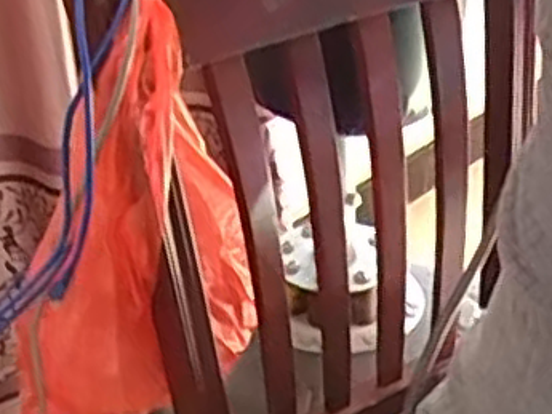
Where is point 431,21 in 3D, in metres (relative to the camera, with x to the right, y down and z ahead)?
(0.125, -0.150, 0.775)

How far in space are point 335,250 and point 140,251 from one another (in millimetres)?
217

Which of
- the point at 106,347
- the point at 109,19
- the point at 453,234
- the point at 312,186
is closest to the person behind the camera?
the point at 109,19

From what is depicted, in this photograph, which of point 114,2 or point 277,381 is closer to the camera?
point 114,2

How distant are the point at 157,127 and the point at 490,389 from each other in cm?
37.0

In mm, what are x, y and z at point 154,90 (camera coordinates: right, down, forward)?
(-80, -76, 621)

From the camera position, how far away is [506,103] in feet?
2.735

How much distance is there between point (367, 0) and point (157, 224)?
24.1 centimetres

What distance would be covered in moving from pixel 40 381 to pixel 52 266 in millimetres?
113

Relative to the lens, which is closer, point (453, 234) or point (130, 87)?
point (130, 87)

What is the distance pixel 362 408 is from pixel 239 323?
15.3cm

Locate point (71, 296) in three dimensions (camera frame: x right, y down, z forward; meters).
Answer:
(-0.147, 0.064, 0.682)

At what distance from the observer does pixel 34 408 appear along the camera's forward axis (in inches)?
30.54

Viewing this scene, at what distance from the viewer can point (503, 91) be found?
0.831m

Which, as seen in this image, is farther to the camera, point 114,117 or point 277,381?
point 277,381

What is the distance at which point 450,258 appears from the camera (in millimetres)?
864

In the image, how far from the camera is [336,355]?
0.842 m

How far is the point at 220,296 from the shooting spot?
0.768 meters

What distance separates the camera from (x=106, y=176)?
2.084ft

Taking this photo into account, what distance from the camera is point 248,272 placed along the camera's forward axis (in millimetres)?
772

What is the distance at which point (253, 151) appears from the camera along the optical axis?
0.728 meters

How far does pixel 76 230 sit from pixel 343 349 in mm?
289

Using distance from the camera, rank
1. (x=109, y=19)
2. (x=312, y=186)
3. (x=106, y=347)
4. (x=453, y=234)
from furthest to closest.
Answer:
(x=453, y=234) → (x=312, y=186) → (x=106, y=347) → (x=109, y=19)
